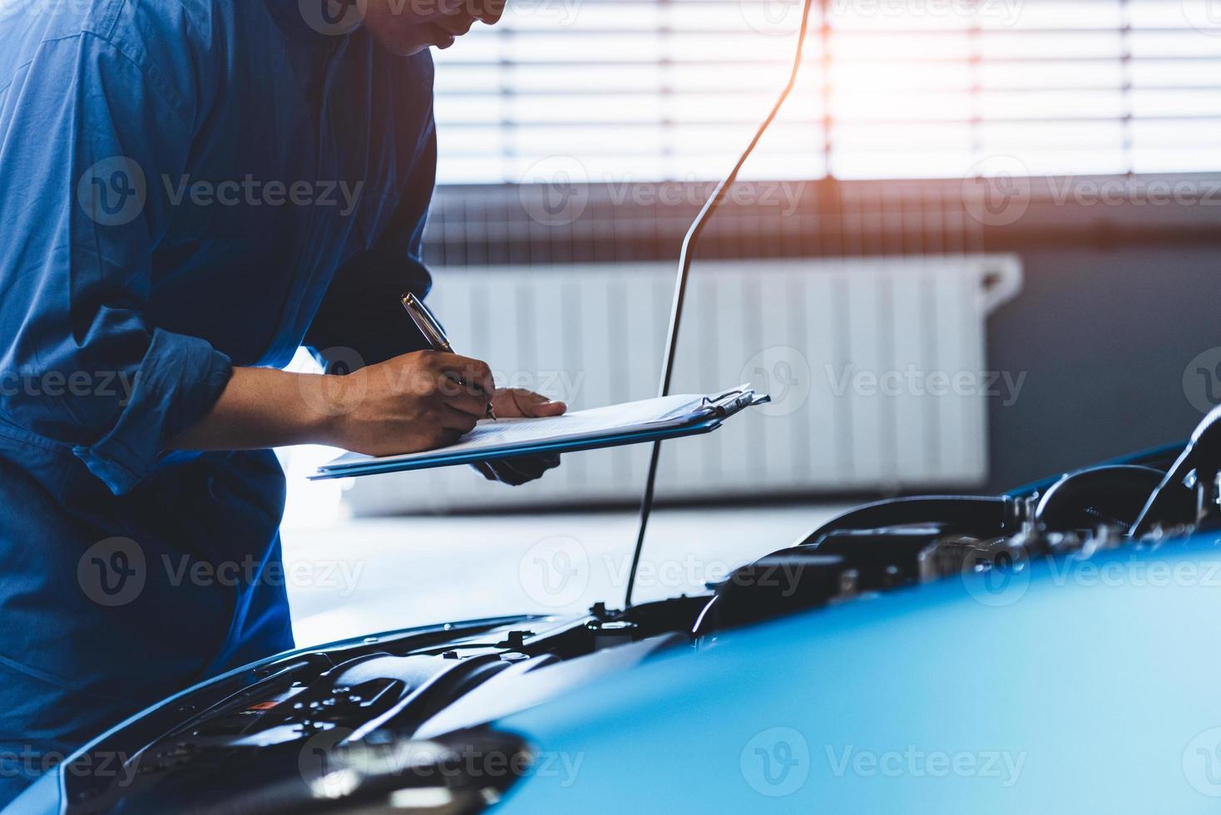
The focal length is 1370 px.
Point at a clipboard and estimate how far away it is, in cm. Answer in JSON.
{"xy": [558, 444], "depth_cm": 76.1}
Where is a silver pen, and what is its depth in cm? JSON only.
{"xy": [435, 334], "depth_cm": 93.4}
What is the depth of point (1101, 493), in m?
0.91
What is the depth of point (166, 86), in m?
0.86
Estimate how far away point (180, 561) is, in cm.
97.3
